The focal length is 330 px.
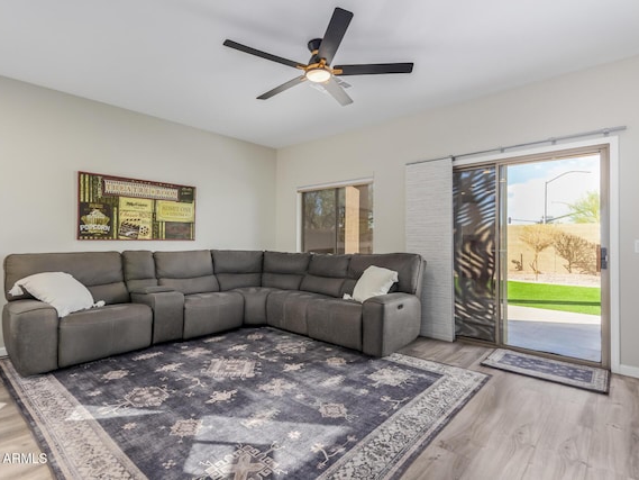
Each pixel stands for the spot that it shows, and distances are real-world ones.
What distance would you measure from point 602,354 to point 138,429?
3.78m

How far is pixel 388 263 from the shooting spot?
3897 millimetres

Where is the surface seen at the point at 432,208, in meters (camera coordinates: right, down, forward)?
(1.36, -0.38, 3.98)

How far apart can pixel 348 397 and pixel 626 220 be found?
9.21 feet

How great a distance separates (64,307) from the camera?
2.98 metres

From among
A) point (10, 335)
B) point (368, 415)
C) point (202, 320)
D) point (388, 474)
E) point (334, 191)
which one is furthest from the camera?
point (334, 191)

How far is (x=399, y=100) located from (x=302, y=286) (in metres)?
2.65

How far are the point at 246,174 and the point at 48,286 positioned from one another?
3132 mm

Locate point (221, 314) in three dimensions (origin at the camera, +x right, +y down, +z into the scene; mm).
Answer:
(-1151, 876, 3978)

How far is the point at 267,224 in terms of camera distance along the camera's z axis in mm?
5862

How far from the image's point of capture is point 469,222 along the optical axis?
12.6ft

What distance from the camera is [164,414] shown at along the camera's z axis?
7.14 feet

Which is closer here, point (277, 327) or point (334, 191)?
point (277, 327)

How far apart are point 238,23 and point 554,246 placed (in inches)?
139

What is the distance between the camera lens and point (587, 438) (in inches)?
75.1

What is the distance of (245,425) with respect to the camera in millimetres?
2042

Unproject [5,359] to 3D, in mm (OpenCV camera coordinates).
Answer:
(-3011, 1141, 3275)

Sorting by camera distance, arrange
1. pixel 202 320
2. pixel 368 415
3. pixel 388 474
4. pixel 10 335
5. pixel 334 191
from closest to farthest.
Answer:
1. pixel 388 474
2. pixel 368 415
3. pixel 10 335
4. pixel 202 320
5. pixel 334 191

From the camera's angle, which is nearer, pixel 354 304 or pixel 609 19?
pixel 609 19

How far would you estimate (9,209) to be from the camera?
341cm

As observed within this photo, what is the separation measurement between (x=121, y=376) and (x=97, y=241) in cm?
191

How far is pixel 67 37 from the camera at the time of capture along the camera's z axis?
272cm

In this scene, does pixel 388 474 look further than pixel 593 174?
No
